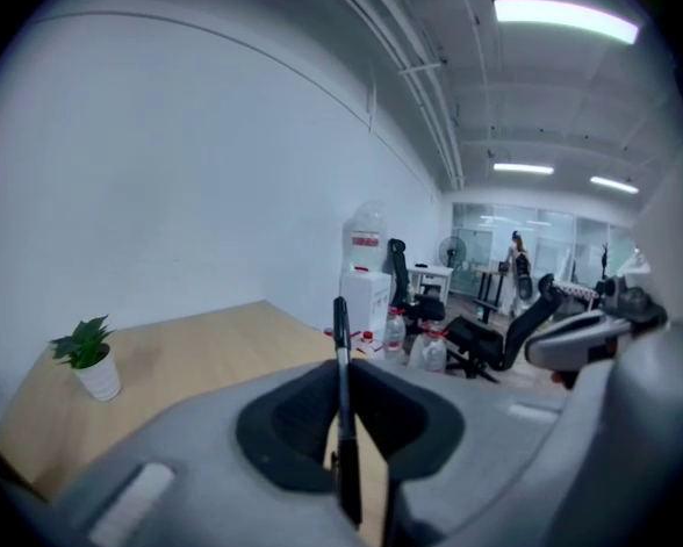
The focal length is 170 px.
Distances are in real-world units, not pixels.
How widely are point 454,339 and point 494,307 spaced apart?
606mm

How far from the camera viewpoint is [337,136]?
1.091m

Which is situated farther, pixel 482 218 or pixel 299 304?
pixel 482 218

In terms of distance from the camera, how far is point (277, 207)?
0.860 metres

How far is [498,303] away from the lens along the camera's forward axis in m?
3.135

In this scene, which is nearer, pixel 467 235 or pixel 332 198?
pixel 332 198

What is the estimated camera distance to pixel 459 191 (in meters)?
3.944

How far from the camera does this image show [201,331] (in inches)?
19.88

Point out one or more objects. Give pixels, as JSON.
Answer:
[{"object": "marker", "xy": [338, 351]}]

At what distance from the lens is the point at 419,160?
8.415 ft

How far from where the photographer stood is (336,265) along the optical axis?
4.264 feet

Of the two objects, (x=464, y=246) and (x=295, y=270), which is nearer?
(x=295, y=270)

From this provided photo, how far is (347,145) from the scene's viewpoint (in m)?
1.190

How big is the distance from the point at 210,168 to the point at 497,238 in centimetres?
537.6

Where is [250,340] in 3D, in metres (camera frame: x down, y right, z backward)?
(0.219, -0.295, -0.511)

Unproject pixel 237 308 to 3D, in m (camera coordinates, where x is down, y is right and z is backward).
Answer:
(0.161, -0.480, -0.734)

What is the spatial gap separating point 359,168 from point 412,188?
1427 mm

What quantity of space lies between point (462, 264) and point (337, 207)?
14.537 feet
